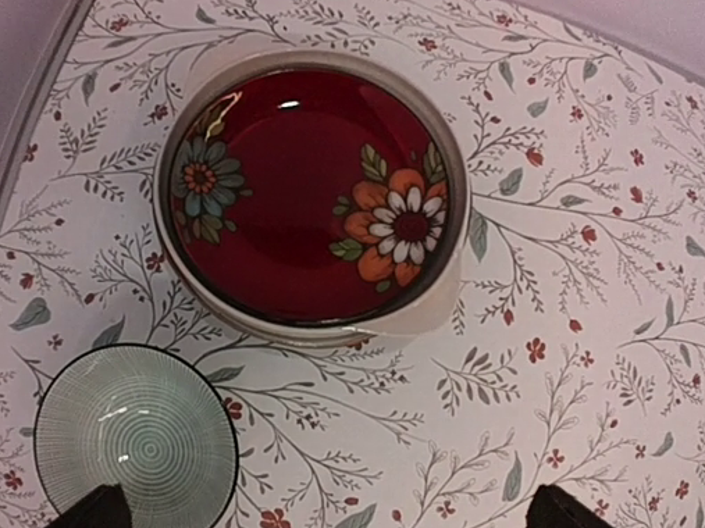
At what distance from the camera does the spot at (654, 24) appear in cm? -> The depth is 39.3 cm.
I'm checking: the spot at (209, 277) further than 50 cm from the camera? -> Nope
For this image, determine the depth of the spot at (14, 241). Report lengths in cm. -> Maybe 27.5 cm.
